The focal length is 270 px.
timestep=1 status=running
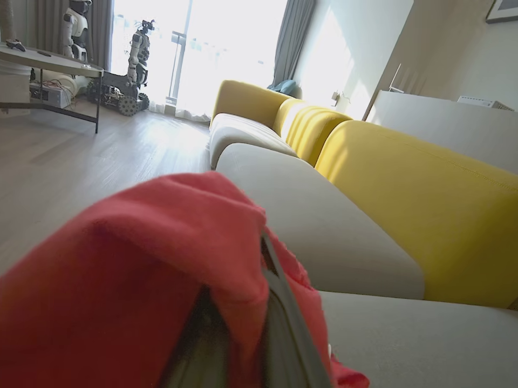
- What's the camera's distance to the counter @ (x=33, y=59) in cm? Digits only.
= 158
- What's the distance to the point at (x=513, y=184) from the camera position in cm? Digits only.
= 76
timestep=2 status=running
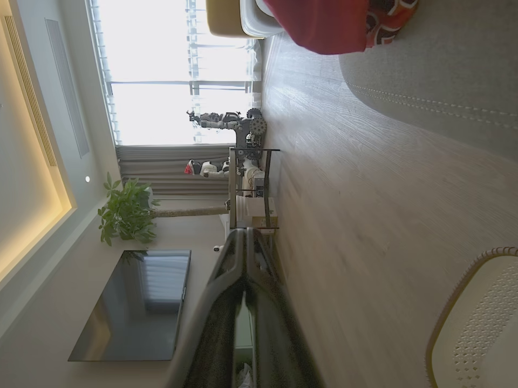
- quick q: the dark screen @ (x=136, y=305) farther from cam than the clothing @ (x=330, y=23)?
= yes
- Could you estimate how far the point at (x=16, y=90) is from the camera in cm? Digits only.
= 274
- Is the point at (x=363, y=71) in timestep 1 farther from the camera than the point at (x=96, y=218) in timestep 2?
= no
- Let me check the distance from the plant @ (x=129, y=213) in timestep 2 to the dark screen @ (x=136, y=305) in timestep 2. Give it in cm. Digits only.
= 156
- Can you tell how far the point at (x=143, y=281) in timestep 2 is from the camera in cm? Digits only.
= 261
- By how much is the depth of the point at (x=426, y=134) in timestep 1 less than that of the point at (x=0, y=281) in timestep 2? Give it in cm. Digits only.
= 79
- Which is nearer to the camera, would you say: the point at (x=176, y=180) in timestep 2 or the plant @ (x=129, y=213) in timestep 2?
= plant @ (x=129, y=213) in timestep 2
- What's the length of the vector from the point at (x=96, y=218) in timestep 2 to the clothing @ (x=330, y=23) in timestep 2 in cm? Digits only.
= 433
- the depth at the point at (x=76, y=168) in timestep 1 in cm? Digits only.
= 146
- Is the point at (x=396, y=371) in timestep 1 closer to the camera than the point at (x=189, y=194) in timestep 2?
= yes
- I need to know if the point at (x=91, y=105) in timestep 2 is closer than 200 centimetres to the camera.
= no
